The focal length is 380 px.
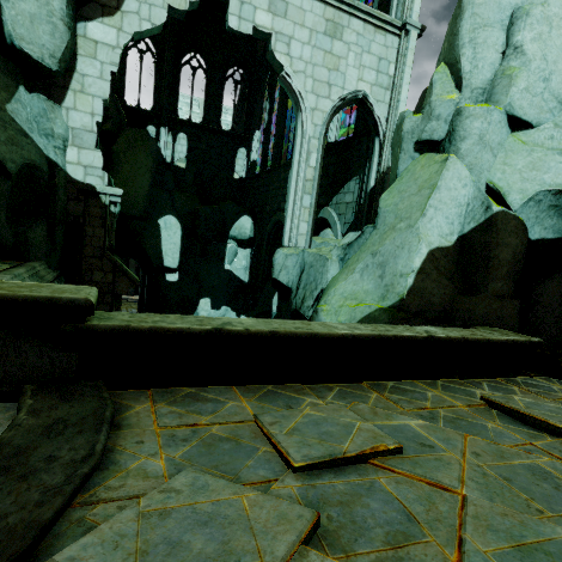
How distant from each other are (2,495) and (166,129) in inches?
1043

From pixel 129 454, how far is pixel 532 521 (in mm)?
2920

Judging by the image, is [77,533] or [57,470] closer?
[77,533]

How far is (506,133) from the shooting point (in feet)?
26.1

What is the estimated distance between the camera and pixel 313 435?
3295 mm

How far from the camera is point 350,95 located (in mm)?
12415

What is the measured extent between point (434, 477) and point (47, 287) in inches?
162

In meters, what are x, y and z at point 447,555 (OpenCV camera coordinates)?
(1.00, 1.64, 2.12)

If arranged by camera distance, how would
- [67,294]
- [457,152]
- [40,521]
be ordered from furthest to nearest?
[457,152] > [67,294] > [40,521]

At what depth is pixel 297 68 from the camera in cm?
1171

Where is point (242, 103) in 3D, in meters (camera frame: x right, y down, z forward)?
(-2.85, -13.12, 30.01)

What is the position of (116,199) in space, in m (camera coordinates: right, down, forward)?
(-4.22, -2.05, 10.22)

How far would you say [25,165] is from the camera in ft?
28.9

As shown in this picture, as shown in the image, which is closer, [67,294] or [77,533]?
[77,533]

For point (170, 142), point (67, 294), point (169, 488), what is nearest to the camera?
point (169, 488)

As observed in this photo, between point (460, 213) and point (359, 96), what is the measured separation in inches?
265

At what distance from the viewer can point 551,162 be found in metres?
7.64

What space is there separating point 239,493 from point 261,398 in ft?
5.96

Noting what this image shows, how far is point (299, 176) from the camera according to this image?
12106mm

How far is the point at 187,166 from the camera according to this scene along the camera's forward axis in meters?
26.5

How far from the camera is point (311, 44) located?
1178cm

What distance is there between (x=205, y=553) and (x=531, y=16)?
10.4 metres

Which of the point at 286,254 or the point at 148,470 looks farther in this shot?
the point at 286,254
